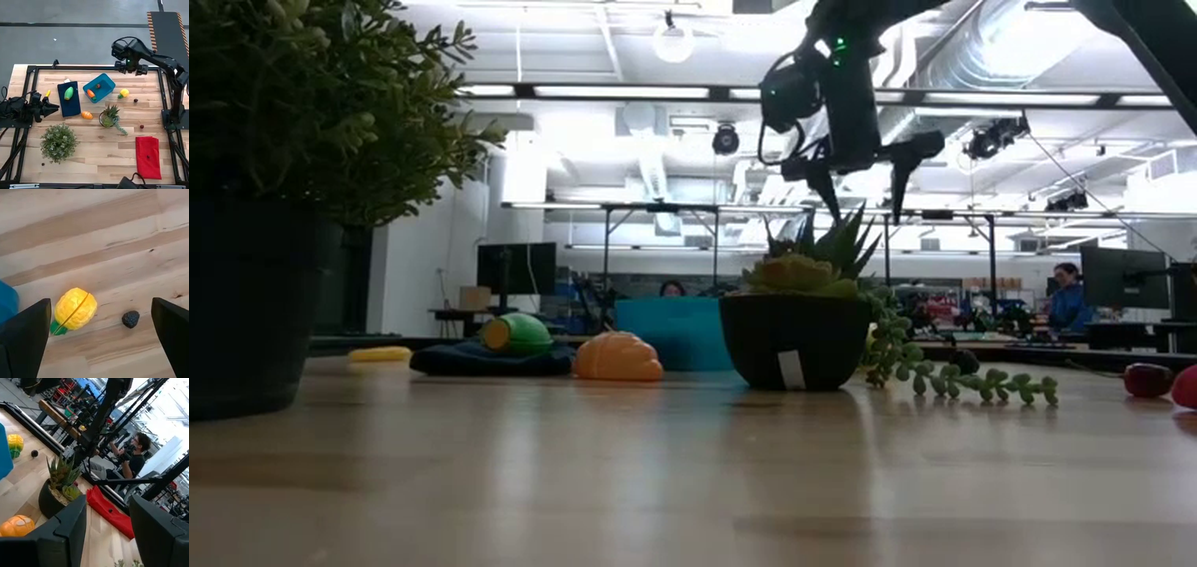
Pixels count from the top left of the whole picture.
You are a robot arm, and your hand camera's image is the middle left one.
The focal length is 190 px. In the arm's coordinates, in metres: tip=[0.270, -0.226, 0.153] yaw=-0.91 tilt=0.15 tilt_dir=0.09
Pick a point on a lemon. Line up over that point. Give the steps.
Lemon: pixel (74, 308)
Where the gripper would land: (84, 260)
Offset right in the image ≈ -0.015 m
Offset up in the image ≈ -0.053 m
Image right, in the arm's axes = (cos(yaw), sin(yaw)) = (cos(-0.91), sin(-0.91)) = (0.614, -0.790)
Image up, in the arm's axes = (-sin(yaw), cos(yaw)) = (0.790, 0.614)
Move = offset right × image right + offset up × image up = -0.015 × (0.614, -0.790) + (-0.053) × (0.790, 0.614) = (-0.051, -0.021) m
New position = tip + move = (0.270, -0.226) + (-0.051, -0.021) = (0.219, -0.247) m
Distance to move = √((-0.051)² + (-0.021)²) = 0.055 m
Lined up before moving (within 0.02 m)? 0.055 ≥ 0.02, so no
